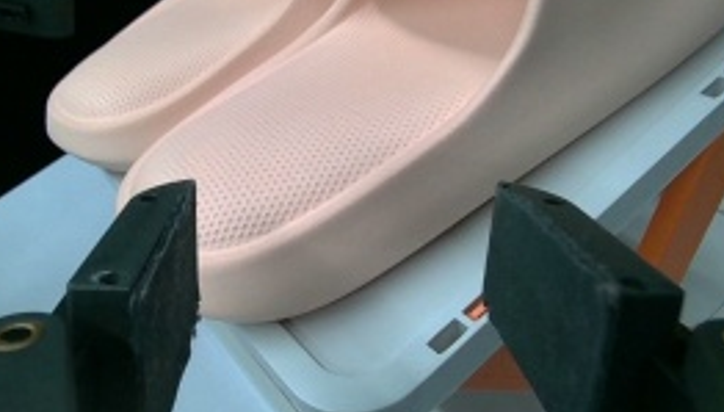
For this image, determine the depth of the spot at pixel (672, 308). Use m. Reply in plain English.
The spot at pixel (672, 308) lies at roughly 0.073 metres from the camera.
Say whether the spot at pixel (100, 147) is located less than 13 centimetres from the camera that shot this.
no
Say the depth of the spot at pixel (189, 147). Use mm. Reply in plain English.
Measured from the camera, the spot at pixel (189, 147) is 170 millimetres away.
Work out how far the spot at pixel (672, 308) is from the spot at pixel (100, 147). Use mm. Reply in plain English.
A string stretched from the spot at pixel (672, 308) to the spot at pixel (100, 147) would measure 191 millimetres.
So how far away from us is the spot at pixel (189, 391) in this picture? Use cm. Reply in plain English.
From the lens, the spot at pixel (189, 391) is about 36.4 centimetres away.
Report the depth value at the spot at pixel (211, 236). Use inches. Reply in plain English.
From the viewpoint of this photo, the spot at pixel (211, 236) is 5.8 inches away.
